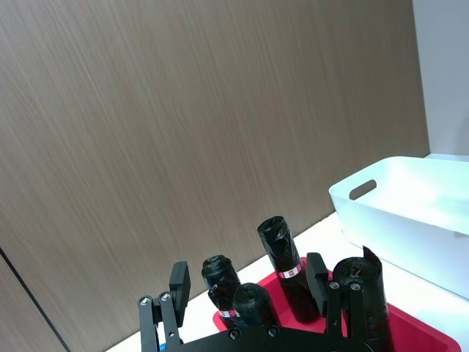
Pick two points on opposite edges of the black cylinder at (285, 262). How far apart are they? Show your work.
Real size: about 16.2 cm
Opposite edges: (268, 218), (309, 321)
Apparent size = sqrt((309 - 268)^2 + (321 - 218)^2) = 111 px
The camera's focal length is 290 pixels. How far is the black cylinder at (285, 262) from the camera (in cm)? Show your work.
Depth = focal length * real size / apparent size = 290 * 16.2 / 111 = 42.3 cm
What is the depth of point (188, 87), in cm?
51.9
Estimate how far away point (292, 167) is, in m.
0.638
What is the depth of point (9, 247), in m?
0.429
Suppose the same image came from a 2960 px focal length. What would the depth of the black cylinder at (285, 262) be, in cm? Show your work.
Depth = focal length * real size / apparent size = 2960 * 16.2 / 111 = 432.0 cm
